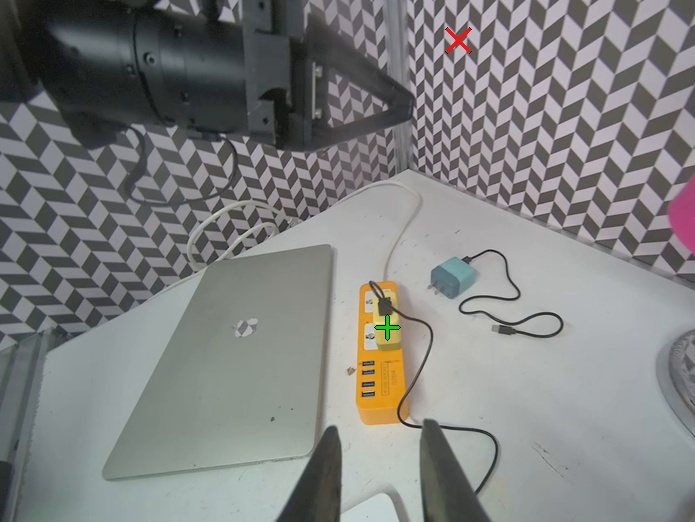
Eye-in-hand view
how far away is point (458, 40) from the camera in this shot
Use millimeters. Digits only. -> 480
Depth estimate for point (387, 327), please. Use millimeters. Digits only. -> 317
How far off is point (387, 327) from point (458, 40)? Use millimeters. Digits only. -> 455
